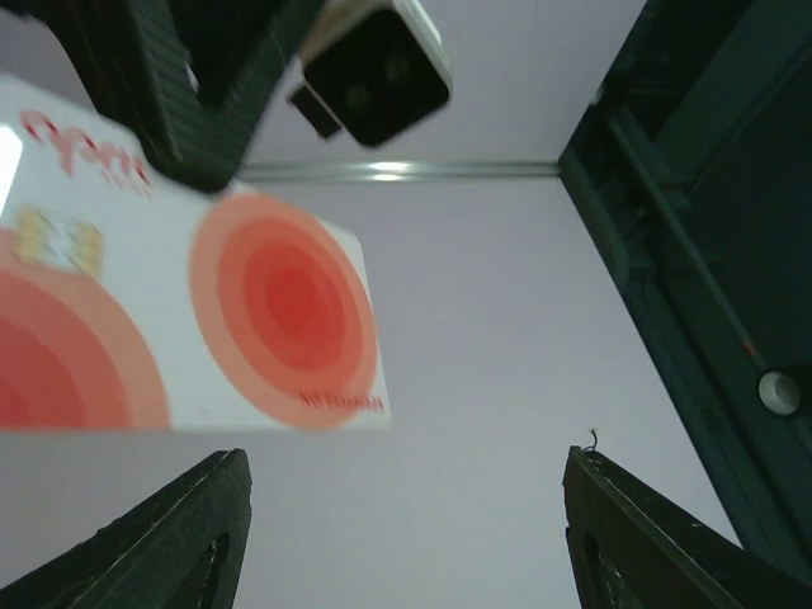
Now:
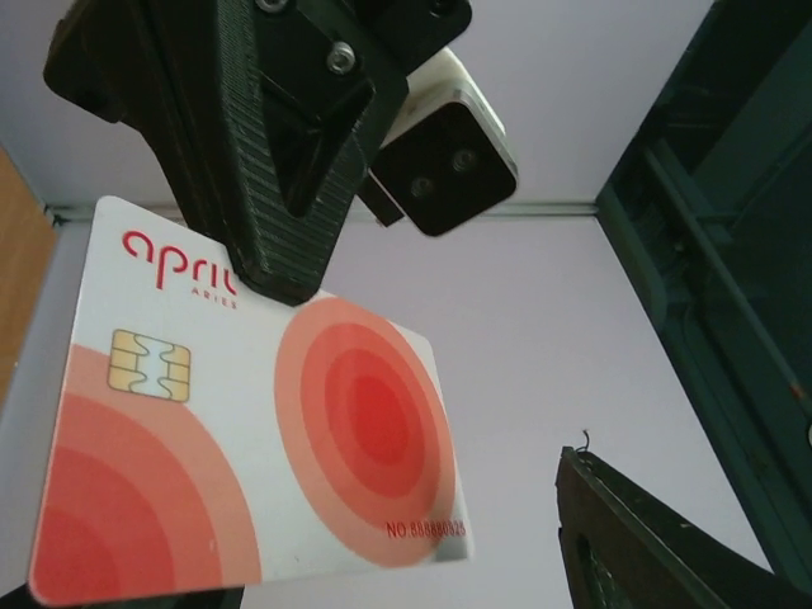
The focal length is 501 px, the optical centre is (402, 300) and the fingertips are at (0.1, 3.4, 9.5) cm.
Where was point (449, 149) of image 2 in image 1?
[382, 57]
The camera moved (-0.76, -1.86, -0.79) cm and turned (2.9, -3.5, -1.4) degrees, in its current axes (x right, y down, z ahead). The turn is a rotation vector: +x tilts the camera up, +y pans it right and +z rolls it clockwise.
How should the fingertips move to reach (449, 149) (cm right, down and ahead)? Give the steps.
Same point in image 1: (382, 57)
Lens distortion: small
With the camera's turn undone = (382, 57) rotated by (-2.9, 3.5, 1.4) degrees = (418, 88)
Parallax in y = 88 − 149 = -61 px
Pixels from centre = 88 − 300 = -212 px
Depth = (focal length × move down − pixels from centre × move ahead) ÷ parallax = (501 × (-1.86) − (-212) × (-0.79)) ÷ (-61) = (-931.86 − 167.48) ÷ (-61) = -1099.34 ÷ (-61) = 18.0 cm
Right of the camera = (x − centre x) × depth ÷ focal length = (449 − 402) × 18.0 ÷ 501 = 1.7 cm
Down from the camera = (y − centre y) × depth ÷ focal length = (149 − 300) × 18.0 ÷ 501 = -5.4 cm
Offset = (right, down, depth) − fingertips = (1.7, -5.4, 18.0) − (0.1, 3.4, 9.5) = (1.6, -8.8, 8.5) cm
Between the fingers? no
